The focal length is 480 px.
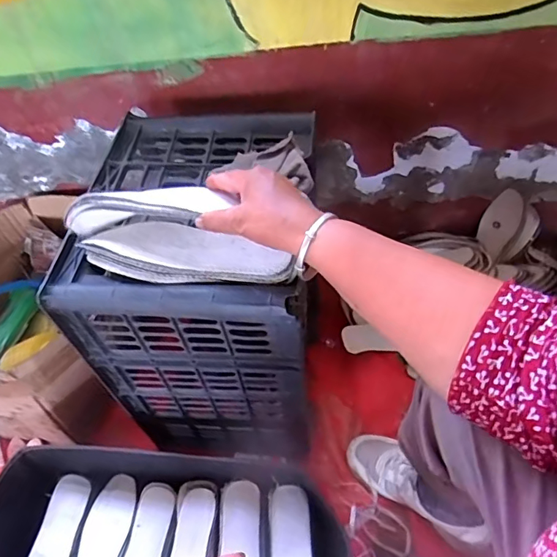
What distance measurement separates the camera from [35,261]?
957 mm

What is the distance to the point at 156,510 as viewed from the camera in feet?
2.437

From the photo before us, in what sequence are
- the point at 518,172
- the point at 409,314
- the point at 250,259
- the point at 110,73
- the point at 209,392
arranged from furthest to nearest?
the point at 518,172, the point at 110,73, the point at 209,392, the point at 250,259, the point at 409,314

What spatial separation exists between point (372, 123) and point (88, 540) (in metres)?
0.810

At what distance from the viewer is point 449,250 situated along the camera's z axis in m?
0.992

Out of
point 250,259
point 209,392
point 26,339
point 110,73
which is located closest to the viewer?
point 250,259

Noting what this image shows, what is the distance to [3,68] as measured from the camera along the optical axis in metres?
0.743

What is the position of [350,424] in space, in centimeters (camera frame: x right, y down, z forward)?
(13.4, 27.2, 89.3)

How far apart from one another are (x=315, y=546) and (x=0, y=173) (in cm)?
84.2

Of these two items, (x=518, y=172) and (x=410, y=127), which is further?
(x=518, y=172)

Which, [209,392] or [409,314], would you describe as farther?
[209,392]

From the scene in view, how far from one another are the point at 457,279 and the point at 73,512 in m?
0.681

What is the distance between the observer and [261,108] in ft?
2.650

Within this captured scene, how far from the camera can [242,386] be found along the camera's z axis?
656 mm

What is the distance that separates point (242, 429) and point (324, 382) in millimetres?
222

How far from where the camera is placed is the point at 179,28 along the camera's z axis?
0.706 m

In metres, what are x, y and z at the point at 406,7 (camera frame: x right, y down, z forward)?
(0.185, -0.393, 0.696)

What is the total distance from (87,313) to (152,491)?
38.0cm

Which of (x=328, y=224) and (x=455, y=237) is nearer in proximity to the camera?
(x=328, y=224)

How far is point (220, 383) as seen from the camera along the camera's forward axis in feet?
2.149

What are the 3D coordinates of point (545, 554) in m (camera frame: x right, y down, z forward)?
(0.157, 0.163, 0.283)

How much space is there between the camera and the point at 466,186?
97.3cm

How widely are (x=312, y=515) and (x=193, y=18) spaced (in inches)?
29.08
